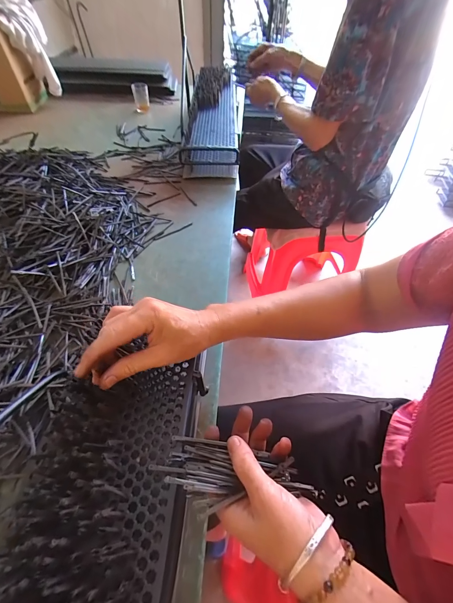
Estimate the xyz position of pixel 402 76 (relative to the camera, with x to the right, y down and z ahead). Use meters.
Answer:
(0.351, -0.448, 0.548)

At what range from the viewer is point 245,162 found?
46.68 inches

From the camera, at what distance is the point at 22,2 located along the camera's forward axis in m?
0.882

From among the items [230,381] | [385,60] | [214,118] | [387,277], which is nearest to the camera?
[387,277]

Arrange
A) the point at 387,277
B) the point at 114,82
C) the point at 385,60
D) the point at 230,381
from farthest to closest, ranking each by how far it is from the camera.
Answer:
1. the point at 114,82
2. the point at 230,381
3. the point at 385,60
4. the point at 387,277

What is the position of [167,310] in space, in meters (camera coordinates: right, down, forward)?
(-0.057, 0.009, 0.265)

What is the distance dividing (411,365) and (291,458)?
3.341 ft

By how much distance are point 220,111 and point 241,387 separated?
0.886m

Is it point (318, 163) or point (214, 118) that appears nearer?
point (318, 163)

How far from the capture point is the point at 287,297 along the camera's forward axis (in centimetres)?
33.2

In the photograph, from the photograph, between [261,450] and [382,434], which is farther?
[382,434]

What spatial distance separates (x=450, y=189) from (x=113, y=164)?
198.7 centimetres

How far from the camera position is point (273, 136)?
2021 millimetres

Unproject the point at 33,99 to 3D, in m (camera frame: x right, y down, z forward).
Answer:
(-0.713, -0.745, 1.016)

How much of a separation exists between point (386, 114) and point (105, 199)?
2.158 ft

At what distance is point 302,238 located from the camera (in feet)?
2.821

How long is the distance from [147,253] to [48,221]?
0.200m

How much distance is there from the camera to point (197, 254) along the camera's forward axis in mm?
571

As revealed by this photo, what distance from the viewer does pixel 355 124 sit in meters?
0.600

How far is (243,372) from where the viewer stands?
39.53 inches

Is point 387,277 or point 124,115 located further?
point 124,115

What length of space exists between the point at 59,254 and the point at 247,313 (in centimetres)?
39.7

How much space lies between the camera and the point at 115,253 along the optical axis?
1.825 feet
